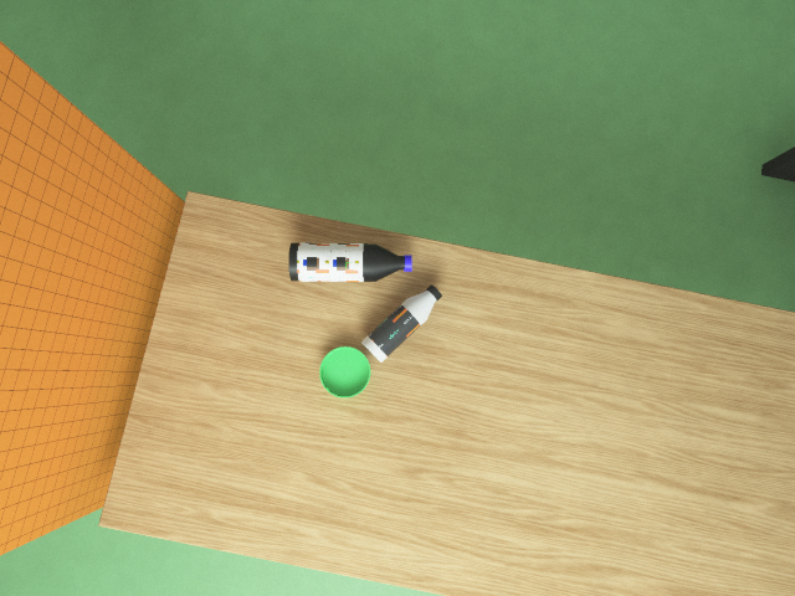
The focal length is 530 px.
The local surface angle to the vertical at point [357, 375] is 90 deg.
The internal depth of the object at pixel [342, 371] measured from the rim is 1.7 cm.
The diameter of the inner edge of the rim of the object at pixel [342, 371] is 8.6 cm.
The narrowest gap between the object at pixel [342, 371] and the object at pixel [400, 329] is 1.2 cm.
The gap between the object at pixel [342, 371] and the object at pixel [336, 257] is 11.7 cm.
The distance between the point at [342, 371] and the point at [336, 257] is 20.8 cm.
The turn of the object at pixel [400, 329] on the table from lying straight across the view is 43 deg.
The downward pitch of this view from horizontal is 82 deg.
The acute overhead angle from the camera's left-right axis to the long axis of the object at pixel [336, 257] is 0 deg.
